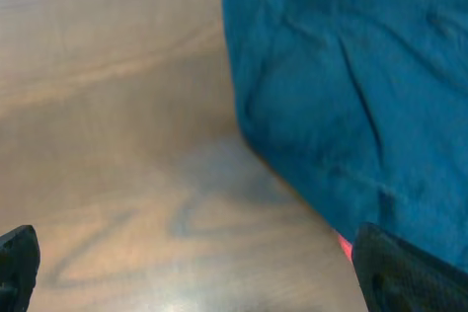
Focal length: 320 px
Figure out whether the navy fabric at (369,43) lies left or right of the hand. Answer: right
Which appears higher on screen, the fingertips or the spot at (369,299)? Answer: the fingertips
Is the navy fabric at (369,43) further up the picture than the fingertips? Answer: yes
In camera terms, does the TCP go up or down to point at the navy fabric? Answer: up
